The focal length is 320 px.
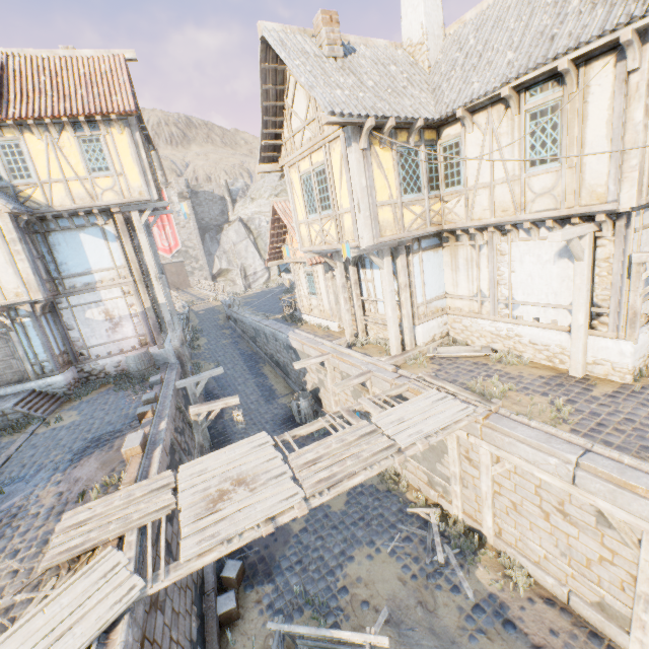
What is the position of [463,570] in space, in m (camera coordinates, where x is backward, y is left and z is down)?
(-7.41, -3.18, 5.62)

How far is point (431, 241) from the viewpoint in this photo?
10898 mm

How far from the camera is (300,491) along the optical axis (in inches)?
227

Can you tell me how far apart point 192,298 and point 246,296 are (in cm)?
835

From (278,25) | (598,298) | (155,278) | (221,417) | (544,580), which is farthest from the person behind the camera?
(221,417)

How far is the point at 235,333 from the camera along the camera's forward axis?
24266 millimetres

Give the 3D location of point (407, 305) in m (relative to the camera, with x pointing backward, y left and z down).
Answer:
(-10.70, -2.72, -0.62)

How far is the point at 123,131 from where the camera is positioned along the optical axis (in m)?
12.3

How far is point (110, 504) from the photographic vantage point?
20.6 feet

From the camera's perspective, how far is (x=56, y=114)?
36.7ft

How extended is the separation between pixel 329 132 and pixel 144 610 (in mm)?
10539

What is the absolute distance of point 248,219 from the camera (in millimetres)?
50562

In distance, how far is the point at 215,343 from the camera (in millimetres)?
22969

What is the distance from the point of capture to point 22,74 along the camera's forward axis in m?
12.0

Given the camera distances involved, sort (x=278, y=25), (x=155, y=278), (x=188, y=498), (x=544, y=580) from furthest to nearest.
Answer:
(x=155, y=278) > (x=278, y=25) > (x=544, y=580) > (x=188, y=498)

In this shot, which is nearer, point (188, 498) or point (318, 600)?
point (188, 498)

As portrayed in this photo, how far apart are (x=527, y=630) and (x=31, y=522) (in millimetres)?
9971

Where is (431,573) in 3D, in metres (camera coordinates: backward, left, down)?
(-7.46, -2.46, 5.73)

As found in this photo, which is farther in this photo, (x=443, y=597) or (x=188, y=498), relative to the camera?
(x=443, y=597)

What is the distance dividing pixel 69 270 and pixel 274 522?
13255 millimetres

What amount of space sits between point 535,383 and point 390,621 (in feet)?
20.7

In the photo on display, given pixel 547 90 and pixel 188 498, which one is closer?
pixel 188 498

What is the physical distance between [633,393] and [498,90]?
24.7ft
